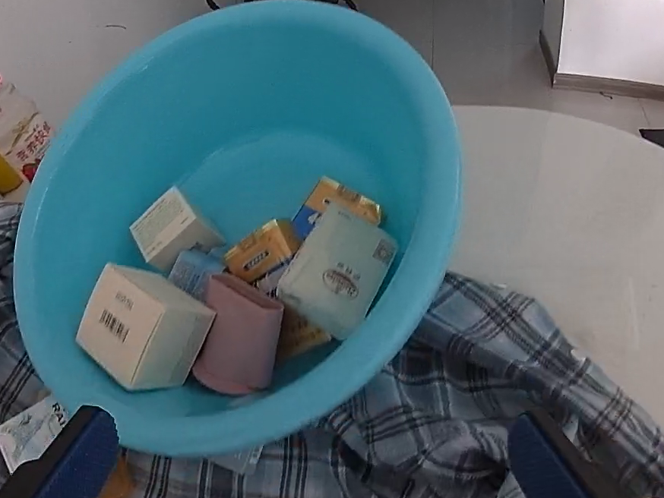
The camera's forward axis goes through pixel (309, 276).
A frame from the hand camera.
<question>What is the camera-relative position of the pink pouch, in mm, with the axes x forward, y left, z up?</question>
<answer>(287, 43, -38)</answer>
